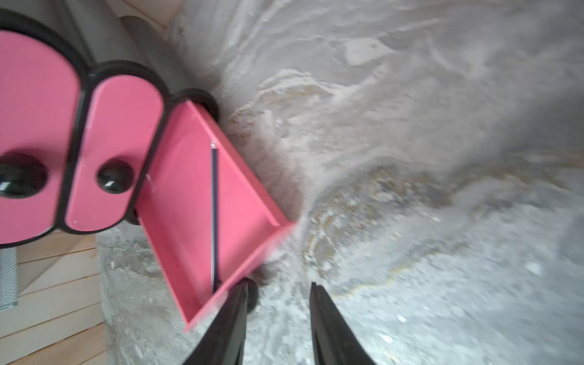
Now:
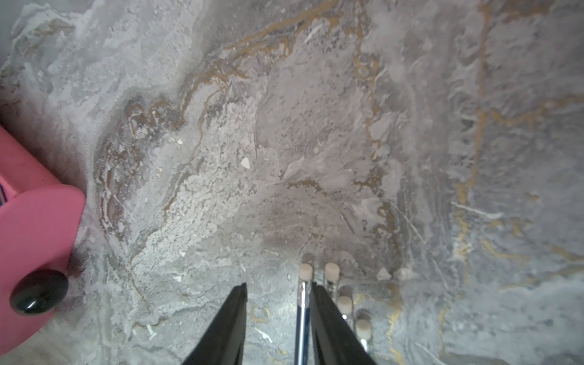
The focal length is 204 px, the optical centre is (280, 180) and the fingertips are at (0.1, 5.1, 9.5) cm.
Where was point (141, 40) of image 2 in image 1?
[414, 121]
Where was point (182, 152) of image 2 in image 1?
[436, 229]
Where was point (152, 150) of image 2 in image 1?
[394, 215]
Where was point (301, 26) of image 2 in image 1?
out of view
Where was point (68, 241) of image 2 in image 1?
[262, 257]
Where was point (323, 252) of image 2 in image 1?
out of view
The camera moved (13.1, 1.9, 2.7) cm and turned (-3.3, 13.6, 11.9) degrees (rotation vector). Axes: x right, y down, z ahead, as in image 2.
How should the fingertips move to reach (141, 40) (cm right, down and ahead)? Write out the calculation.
Match in image 1: (414, 121)
Lens distortion: small
With the camera's turn undone = (414, 121) rotated by (3.3, -13.6, -11.9) degrees = (341, 96)
Shift in x = 341 - 141 = 200 px
Pixels from centre = 341 - 280 = 61 px
Depth = (focal length * move right - pixels from centre * move ahead) / shift = (204 * 13.1 - 61 * 2.7) / 200 = (2672.4 - 164.7) / 200 = 2507.7 / 200 = 12.5 cm
Right of the camera ~ -8.5 cm
Down from the camera ~ -8.0 cm
From the fingertips = (right, down, depth) - fingertips = (-8.5, -8.0, 12.5) - (0.1, 5.1, 9.5) = (-8.6, -13.1, 3.0) cm
Between the fingers? no
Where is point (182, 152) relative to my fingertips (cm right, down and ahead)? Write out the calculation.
Match in image 1: (436, 229)
Lens distortion: small
With the camera's turn undone = (436, 229) rotated by (3.3, -13.6, -11.9) degrees = (374, 187)
Shift in x = 374 - 182 = 192 px
Pixels from centre = 374 - 280 = 94 px
Depth = (focal length * move right - pixels from centre * move ahead) / shift = (204 * 13.1 - 94 * 2.7) / 192 = (2672.4 - 253.8) / 192 = 2418.6 / 192 = 12.6 cm
Right of the camera = (x - centre x) * depth / focal length = (182 - 280) * 12.6 / 204 = -6.1 cm
Down from the camera = (y - centre y) * depth / focal length = (152 - 180) * 12.6 / 204 = -1.7 cm
From the fingertips = (right, down, depth) - fingertips = (-6.1, -1.7, 12.6) - (0.1, 5.1, 9.5) = (-6.2, -6.8, 3.1) cm
Between the fingers? no
